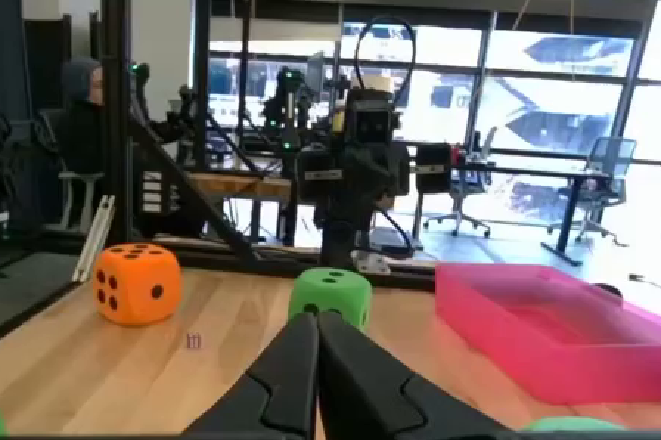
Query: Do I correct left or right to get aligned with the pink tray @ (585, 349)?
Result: Confirmed: right.
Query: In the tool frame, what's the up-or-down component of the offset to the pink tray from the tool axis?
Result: Nudge it 0.181 m down.
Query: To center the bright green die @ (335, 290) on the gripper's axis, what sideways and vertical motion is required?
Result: It's 0.050 m right and 0.158 m down in the gripper's frame.
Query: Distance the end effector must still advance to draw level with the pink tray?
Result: 0.289 m.
